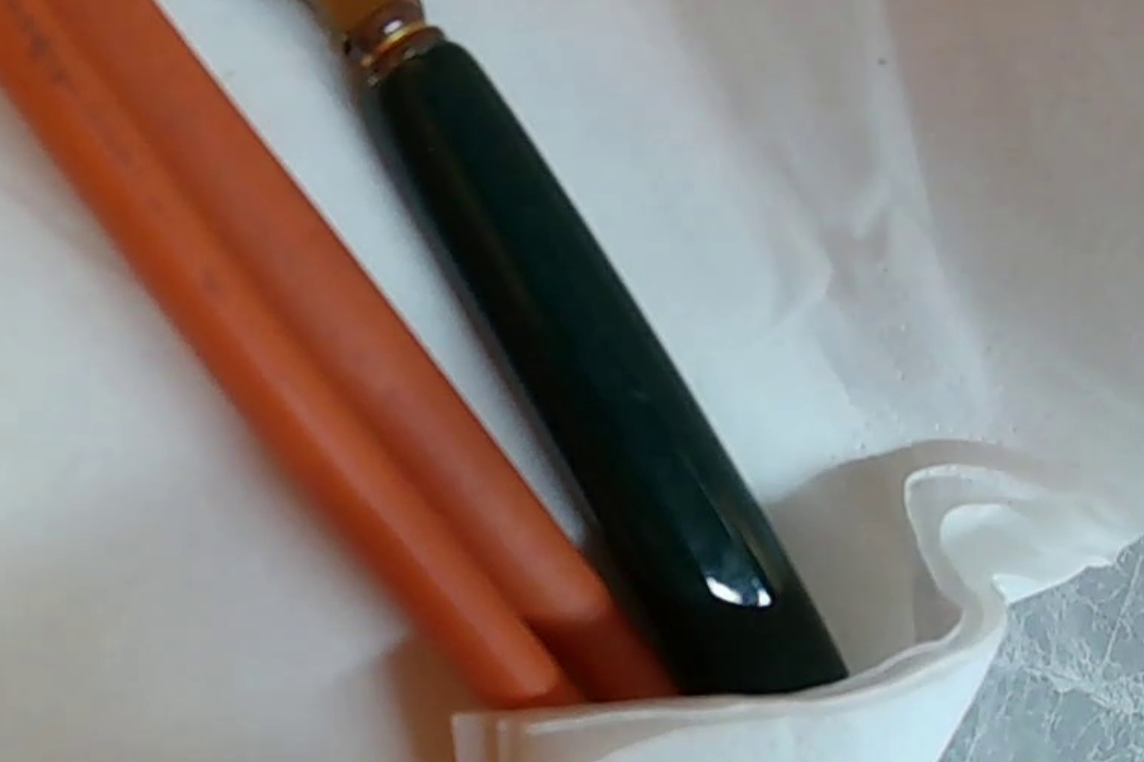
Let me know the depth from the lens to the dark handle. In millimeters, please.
86mm
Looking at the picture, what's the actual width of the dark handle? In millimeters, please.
12mm
